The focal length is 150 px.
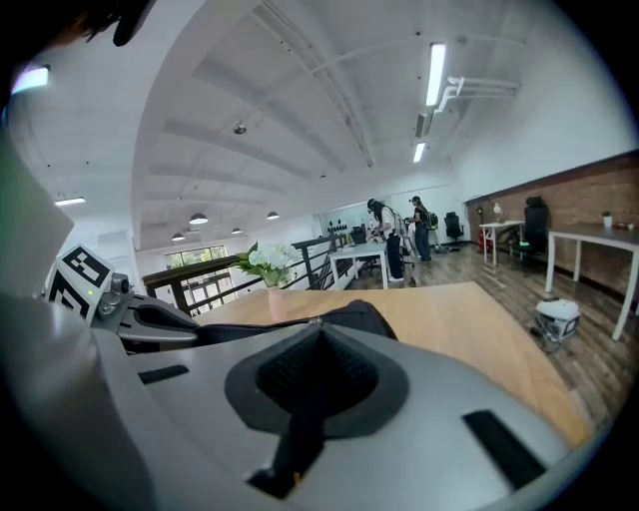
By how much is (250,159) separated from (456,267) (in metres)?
5.61

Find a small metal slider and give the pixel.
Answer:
(315, 320)

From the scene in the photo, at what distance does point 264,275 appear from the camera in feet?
1.60

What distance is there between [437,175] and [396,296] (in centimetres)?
535.5

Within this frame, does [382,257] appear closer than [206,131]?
Yes

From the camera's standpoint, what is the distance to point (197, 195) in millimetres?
4029

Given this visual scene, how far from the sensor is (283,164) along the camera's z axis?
428.6 centimetres

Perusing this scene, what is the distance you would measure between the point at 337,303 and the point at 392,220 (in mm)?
2118

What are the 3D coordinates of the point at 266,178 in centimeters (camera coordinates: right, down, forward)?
(-193.9, -264.5, 483.7)

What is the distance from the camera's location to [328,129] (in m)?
3.00

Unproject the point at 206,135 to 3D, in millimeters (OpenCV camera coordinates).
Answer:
(-2477, -2544, 2273)

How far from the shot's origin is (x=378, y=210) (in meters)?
2.32

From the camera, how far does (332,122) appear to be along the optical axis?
2.76 meters

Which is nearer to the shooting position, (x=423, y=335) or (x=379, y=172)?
(x=423, y=335)

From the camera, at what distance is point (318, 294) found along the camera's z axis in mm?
707

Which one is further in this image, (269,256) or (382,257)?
(382,257)

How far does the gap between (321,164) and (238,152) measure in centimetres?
269.8

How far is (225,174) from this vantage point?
3882mm
